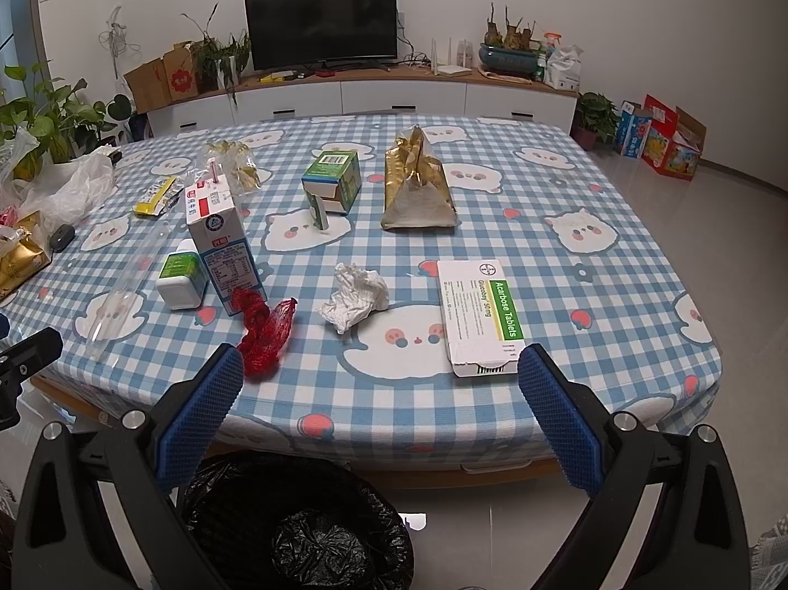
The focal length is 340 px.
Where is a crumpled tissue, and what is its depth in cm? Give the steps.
Pixel: (355, 302)
Edges: (343, 333), (368, 271)
Span in pixels = √((368 − 343)² + (333 − 271)²) = 67 px
True span ≈ 5.4 cm
Distance from the camera = focal length × true span / span in pixels = 340 × 5.4 / 67 = 27.4 cm
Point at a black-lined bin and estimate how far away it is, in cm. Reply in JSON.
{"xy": [243, 507], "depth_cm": 37.7}
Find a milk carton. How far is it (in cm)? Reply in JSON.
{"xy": [220, 248], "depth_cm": 24.9}
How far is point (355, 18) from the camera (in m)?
1.300
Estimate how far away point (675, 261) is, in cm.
100.0
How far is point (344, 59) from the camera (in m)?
1.451
